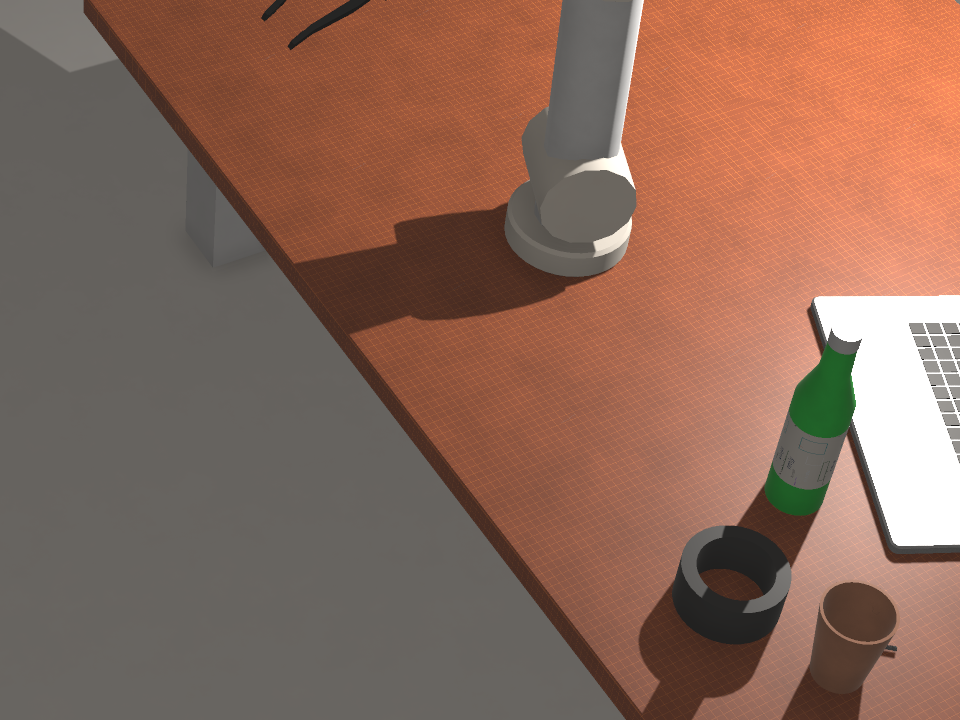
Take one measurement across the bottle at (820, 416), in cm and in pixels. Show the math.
Real size: about 5.8 cm
Opposite edges: (789, 406), (848, 426)
Size in the image = sqrt((848 - 789)^2 + (426 - 406)^2) = 62 px
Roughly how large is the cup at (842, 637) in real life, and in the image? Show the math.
Real size: about 10.4 cm
Opposite edges: (815, 680), (876, 586)
Size in the image = sqrt((876 - 815)^2 + (680 - 586)^2) = 112 px
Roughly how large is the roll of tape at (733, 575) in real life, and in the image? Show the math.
Real size: about 11.4 cm
Opposite edges: (716, 640), (747, 528)
Size in the image = sqrt((747 - 716)^2 + (640 - 528)^2) = 116 px
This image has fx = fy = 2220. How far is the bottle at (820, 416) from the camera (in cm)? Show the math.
Depth = focal length * real size / size in the image = 2220 * 5.8 / 62 = 207.7 cm
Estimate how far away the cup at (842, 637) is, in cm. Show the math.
Depth = focal length * real size / size in the image = 2220 * 10.4 / 112 = 206.1 cm
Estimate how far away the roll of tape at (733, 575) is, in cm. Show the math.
Depth = focal length * real size / size in the image = 2220 * 11.4 / 116 = 218.2 cm
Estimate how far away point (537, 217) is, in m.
2.41
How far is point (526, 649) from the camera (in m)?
3.13
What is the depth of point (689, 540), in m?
2.10
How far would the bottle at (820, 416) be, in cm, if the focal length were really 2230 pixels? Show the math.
Depth = focal length * real size / size in the image = 2230 * 5.8 / 62 = 208.6 cm
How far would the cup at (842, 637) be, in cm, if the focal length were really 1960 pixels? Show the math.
Depth = focal length * real size / size in the image = 1960 * 10.4 / 112 = 182.0 cm
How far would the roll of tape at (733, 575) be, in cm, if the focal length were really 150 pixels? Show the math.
Depth = focal length * real size / size in the image = 150 * 11.4 / 116 = 14.7 cm
